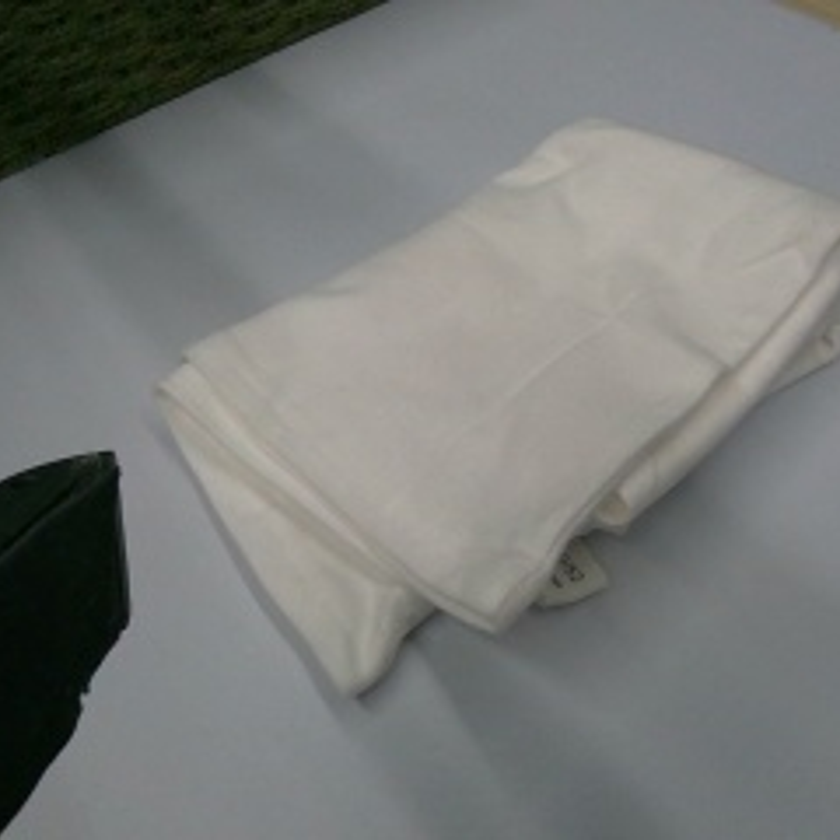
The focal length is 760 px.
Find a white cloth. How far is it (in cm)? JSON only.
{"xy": [453, 411], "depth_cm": 22.9}
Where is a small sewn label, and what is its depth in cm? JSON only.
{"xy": [575, 579], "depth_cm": 21.7}
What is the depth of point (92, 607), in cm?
7.2
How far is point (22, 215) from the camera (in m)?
0.34
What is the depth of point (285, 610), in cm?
21.4
